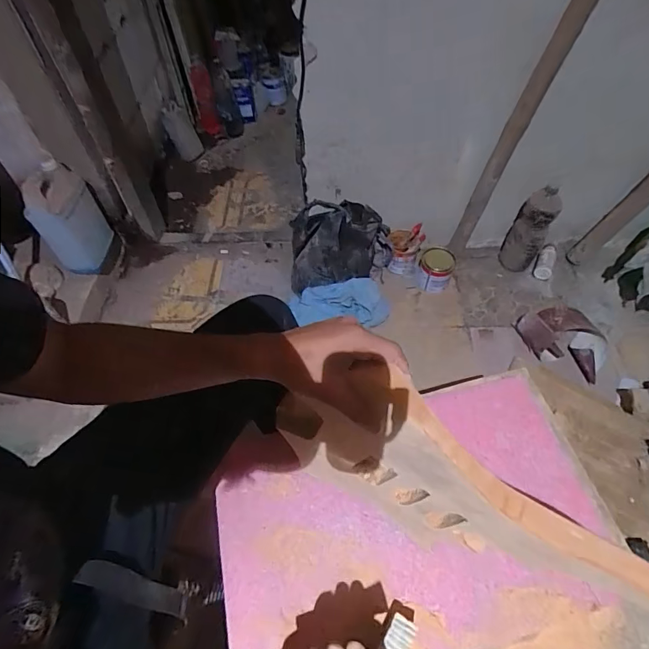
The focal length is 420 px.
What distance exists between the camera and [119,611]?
0.43 m

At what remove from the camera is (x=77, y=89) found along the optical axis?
3.417 ft

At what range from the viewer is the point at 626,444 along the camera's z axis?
1.06 m

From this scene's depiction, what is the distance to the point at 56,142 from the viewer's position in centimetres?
114.8

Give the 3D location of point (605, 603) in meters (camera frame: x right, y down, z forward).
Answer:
(0.374, 0.371, 0.554)

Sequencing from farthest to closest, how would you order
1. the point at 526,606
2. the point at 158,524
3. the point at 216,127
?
the point at 216,127, the point at 526,606, the point at 158,524

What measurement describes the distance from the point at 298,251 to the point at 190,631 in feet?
3.05

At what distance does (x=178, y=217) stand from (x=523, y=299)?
129.3 cm

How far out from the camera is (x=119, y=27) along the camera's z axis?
1.39 m

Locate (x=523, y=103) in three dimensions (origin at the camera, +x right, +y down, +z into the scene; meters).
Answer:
(0.517, -0.573, 1.081)

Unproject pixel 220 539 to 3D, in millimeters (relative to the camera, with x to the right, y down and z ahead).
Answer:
(-148, 306, 593)

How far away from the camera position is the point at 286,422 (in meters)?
0.55

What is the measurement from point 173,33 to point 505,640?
1.96 meters

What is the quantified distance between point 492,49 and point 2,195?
52.88 inches

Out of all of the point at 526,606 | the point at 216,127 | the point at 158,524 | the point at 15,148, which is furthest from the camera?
the point at 216,127

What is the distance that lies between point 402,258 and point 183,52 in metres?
1.19

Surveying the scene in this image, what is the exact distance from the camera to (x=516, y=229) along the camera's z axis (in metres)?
1.33

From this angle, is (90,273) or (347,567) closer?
(347,567)

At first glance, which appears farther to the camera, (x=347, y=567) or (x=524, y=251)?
(x=524, y=251)

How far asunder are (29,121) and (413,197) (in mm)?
1159

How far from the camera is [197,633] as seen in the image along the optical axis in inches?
21.56

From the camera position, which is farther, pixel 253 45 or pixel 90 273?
pixel 253 45

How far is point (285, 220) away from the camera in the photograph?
62.31 inches
